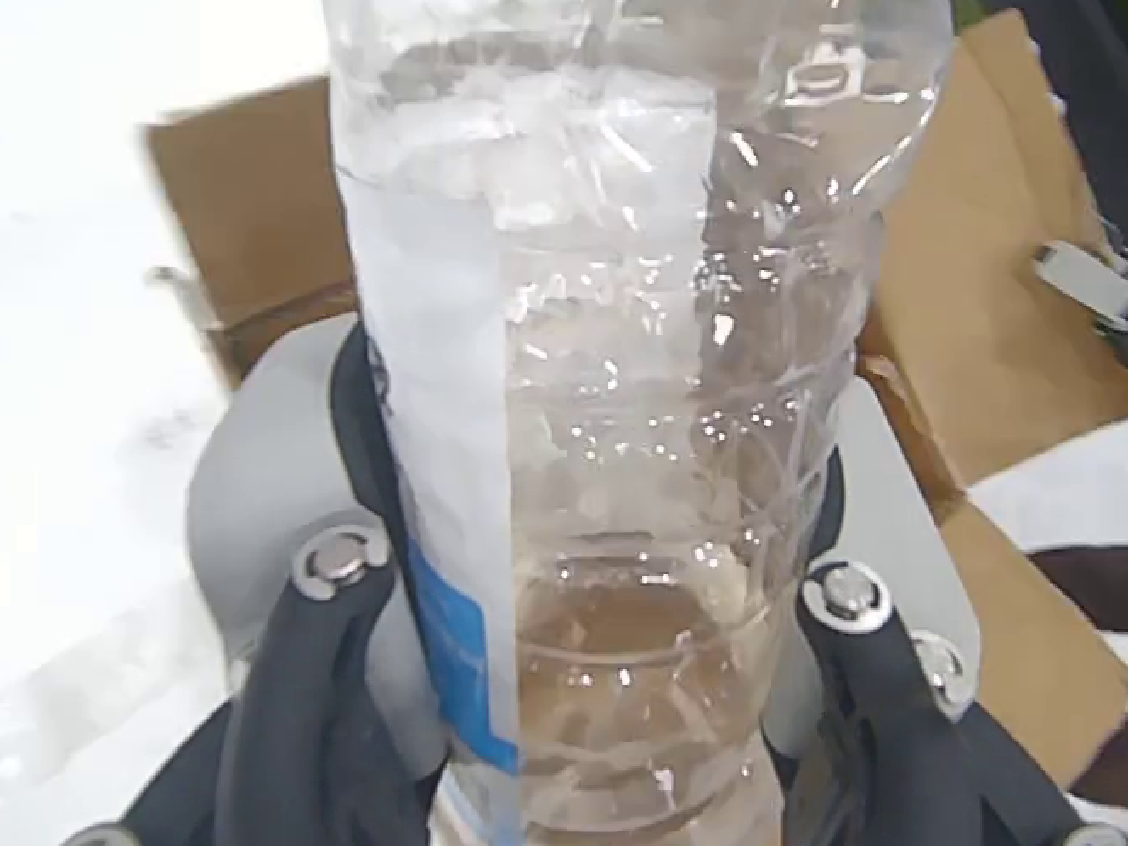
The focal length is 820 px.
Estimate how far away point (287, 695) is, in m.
0.07
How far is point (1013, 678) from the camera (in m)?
0.38
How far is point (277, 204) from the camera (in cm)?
26.8
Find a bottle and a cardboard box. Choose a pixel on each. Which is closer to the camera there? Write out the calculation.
Bottle: at (639, 36), depth ~ 6.6 cm
Cardboard box: at (986, 367), depth ~ 43.7 cm
Compare the depths: 6.6 < 43.7
Answer: bottle
